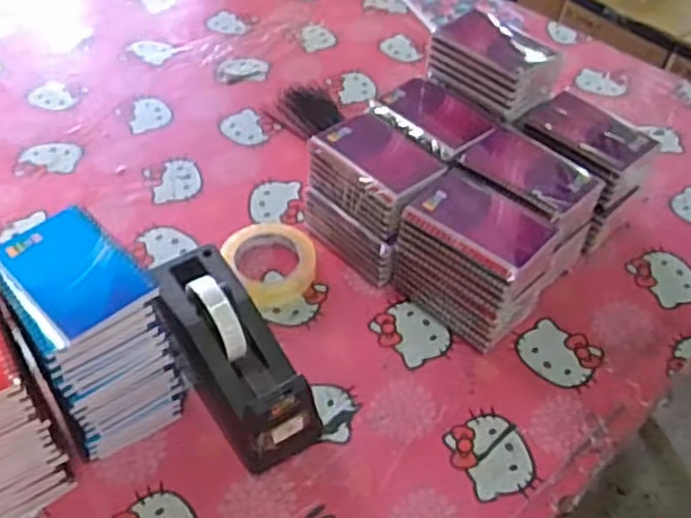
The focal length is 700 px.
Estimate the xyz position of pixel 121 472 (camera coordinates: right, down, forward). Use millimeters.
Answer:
(-202, 192, 627)

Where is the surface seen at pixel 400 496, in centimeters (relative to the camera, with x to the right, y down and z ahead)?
(4.9, 21.1, 62.5)

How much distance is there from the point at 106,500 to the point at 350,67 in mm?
732

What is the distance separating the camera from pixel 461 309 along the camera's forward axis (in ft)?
2.35

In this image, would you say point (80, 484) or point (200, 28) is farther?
point (200, 28)

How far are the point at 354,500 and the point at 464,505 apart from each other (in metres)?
0.10

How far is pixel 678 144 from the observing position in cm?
98.2

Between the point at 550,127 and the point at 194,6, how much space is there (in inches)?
27.31

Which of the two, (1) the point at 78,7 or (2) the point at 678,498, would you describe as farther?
(2) the point at 678,498

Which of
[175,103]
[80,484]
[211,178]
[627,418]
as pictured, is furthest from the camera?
[175,103]

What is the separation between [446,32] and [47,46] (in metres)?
0.65

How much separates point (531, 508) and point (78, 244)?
1.490 ft

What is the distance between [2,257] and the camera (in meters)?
0.58

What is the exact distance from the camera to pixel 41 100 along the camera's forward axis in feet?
3.29

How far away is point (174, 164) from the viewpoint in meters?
0.91

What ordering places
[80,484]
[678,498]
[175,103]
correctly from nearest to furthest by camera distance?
[80,484]
[175,103]
[678,498]

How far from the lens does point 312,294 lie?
774mm

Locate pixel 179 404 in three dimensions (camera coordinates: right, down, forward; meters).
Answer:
(-0.156, 0.137, 0.656)

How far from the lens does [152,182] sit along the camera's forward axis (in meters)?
0.89

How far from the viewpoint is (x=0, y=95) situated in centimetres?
100.8

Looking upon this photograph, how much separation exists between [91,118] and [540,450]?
729mm

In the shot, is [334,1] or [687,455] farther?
[687,455]

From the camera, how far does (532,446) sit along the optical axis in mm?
662
